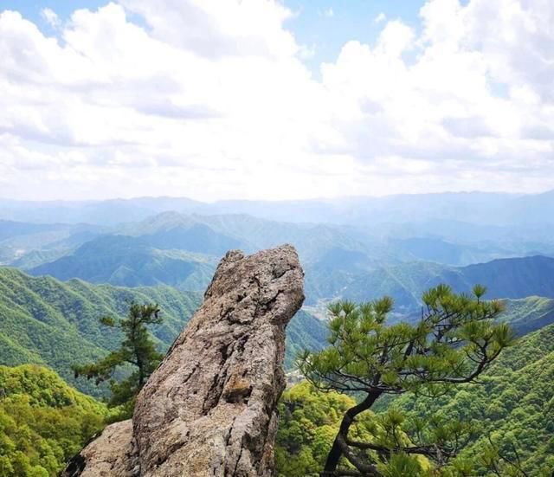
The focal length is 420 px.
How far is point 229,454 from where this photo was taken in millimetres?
6547

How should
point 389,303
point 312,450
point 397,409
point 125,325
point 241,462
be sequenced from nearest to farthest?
point 241,462 → point 397,409 → point 389,303 → point 125,325 → point 312,450

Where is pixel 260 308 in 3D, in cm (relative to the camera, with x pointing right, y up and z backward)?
(-39, -173, -1042)

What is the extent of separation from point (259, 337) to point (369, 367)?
98.8 inches

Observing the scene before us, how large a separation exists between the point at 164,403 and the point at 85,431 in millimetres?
45771

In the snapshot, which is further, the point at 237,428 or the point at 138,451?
the point at 138,451

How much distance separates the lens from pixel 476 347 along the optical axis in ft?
25.0

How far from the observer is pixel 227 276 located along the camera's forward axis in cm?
1293

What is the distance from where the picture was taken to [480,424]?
8.62 metres

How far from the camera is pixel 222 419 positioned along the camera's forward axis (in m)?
7.41

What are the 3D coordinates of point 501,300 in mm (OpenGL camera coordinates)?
(4243, -1177, -7988)

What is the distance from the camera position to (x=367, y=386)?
27.4 feet

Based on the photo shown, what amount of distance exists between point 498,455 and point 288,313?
5.11 metres

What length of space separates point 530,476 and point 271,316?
18.6 ft

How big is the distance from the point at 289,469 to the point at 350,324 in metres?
13.4

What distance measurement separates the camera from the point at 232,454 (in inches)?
259

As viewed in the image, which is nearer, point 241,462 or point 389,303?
point 241,462

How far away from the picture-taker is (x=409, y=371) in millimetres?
7961

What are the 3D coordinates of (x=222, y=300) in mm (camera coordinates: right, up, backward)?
(-1472, -1696, -11508)

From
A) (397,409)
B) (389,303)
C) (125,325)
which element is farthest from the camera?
(125,325)

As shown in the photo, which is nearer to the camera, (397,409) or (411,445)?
(397,409)

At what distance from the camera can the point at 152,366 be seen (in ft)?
106

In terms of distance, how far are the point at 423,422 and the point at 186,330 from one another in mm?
6453
